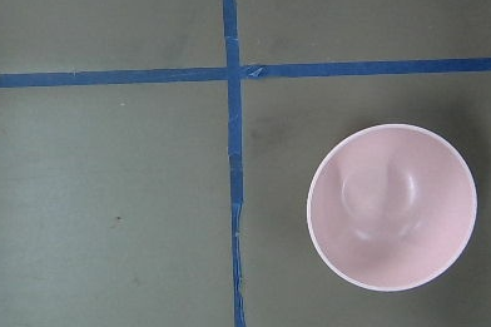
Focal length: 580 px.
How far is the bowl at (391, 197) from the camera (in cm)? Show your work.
Real span ≈ 11.9 cm
Edges: (392, 124), (392, 290)
Span in pixels = 290 - 124 = 166 px
Distance from the camera = focal length * real span / span in pixels = 580 * 11.9 / 166 = 41.6 cm
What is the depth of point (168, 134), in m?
0.443
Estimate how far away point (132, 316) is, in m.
0.465
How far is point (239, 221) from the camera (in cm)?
45.7
